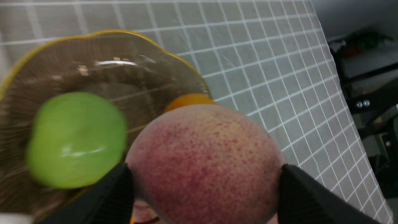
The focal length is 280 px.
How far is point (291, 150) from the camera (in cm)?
51.1
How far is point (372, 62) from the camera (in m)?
2.156
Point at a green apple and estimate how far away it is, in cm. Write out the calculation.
Pixel: (76, 139)
Opposite edges: (65, 188), (91, 93)
Apparent size = sqrt((91 - 65)**2 + (188 - 93)**2) = 98 px
Actual size ~ 8.0 cm
Depth = focal length * actual size / apparent size = 280 * 8.0 / 98 = 22.9 cm
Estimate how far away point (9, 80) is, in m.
0.242
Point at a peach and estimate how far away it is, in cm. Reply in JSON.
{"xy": [205, 161], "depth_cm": 10.4}
